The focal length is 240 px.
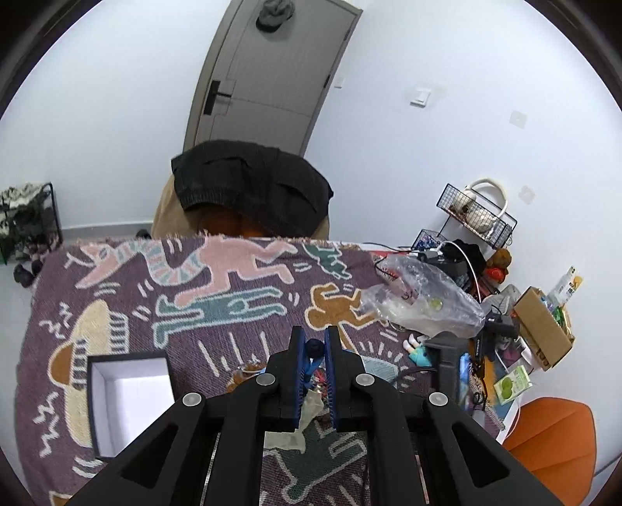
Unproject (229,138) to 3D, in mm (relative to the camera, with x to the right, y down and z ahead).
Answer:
(-556, -882, 1356)

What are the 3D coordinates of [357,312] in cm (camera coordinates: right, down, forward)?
(8.6, 8.2, 46.4)

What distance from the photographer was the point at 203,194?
52.3 cm

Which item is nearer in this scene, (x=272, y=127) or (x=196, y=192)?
(x=196, y=192)

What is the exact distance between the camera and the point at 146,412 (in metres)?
0.191

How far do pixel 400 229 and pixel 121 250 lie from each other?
1046 mm

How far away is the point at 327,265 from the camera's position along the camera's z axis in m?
0.553

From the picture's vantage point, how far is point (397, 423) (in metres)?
0.055

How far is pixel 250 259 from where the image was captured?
18.68 inches

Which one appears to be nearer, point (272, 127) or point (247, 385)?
point (247, 385)

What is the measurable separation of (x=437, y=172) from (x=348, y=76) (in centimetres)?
99.2

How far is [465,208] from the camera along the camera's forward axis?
0.672m

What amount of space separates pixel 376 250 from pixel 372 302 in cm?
29.5

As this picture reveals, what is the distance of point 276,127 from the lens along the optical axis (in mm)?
1454

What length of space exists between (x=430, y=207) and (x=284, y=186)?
627 millimetres

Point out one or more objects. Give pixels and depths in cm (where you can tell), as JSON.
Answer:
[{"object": "patterned cloth", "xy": [217, 323], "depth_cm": 33.7}, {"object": "crumpled clear plastic bag", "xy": [419, 299]}, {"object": "blue cord necklace", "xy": [313, 353]}, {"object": "black garment", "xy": [252, 186], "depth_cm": 62.3}]

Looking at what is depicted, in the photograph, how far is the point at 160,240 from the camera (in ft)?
1.275

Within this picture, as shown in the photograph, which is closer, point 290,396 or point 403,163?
point 290,396
